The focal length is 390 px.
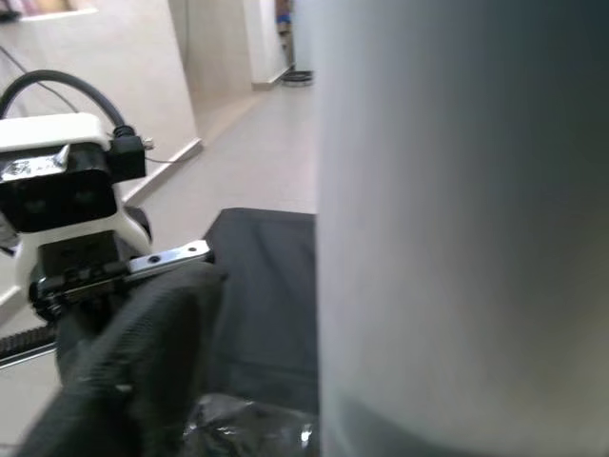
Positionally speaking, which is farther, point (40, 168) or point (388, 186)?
point (40, 168)

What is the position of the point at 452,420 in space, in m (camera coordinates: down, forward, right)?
(0.031, 0.061, 0.024)

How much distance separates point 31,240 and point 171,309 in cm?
13.1

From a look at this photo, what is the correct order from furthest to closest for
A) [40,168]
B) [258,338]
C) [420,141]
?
[258,338]
[40,168]
[420,141]

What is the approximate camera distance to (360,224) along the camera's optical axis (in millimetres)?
110

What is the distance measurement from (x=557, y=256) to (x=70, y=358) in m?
0.173

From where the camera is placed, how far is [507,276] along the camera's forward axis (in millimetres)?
88

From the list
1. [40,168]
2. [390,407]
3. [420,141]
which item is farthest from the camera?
[40,168]

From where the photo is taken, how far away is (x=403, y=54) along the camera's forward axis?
3.94 inches

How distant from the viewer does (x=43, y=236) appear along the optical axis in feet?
0.557

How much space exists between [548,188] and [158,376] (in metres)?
0.092

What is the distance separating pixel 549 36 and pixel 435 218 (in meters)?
0.048

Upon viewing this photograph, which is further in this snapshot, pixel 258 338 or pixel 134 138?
pixel 258 338

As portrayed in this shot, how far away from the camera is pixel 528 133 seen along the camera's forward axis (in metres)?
0.088

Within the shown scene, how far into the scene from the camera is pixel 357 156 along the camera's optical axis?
4.41 inches

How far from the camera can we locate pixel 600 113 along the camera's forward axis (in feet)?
0.275

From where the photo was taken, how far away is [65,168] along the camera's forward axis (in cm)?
15.2

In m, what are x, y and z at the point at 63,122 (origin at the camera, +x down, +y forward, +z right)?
(-0.043, 0.161, -0.102)

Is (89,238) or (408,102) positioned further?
(89,238)

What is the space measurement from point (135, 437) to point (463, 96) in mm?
100

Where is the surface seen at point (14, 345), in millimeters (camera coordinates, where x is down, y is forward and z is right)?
(60, 188, -143)

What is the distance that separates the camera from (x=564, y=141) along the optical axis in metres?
0.086

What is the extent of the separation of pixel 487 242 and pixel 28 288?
0.190m
